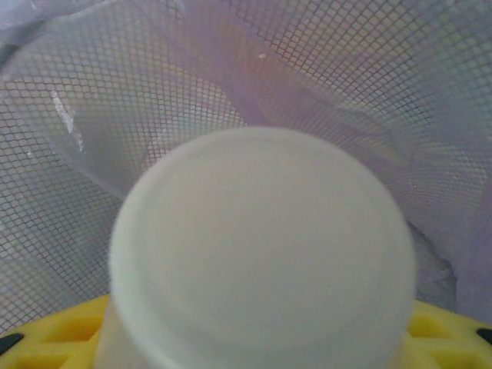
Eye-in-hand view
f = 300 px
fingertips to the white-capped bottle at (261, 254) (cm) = 4
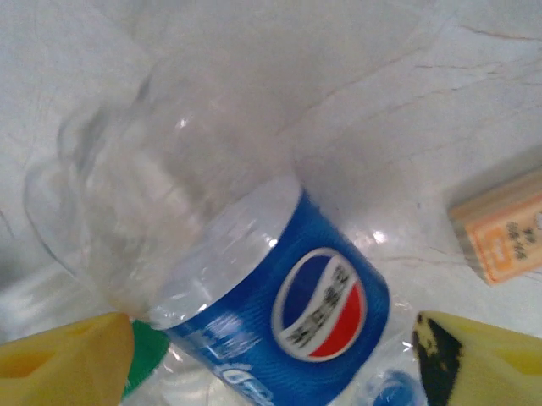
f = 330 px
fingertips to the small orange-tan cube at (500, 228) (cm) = 9
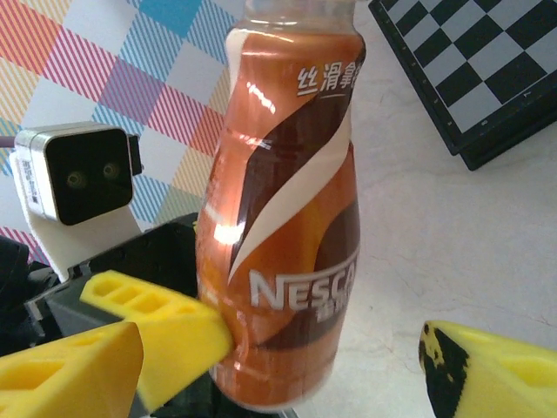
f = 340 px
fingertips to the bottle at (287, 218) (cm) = 3
